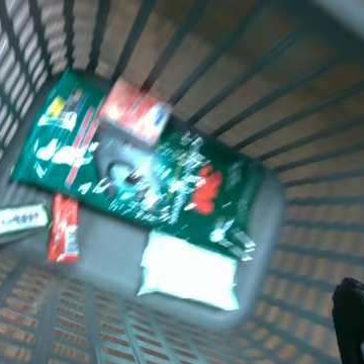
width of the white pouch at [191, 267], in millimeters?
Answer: 64 mm
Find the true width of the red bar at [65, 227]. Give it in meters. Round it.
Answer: 0.03 m
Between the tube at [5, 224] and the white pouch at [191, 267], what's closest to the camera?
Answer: the tube
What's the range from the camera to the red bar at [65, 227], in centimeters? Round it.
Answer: 37 cm
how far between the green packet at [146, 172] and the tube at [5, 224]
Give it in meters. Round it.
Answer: 0.17 m
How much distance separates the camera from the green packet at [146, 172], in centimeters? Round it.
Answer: 40 cm
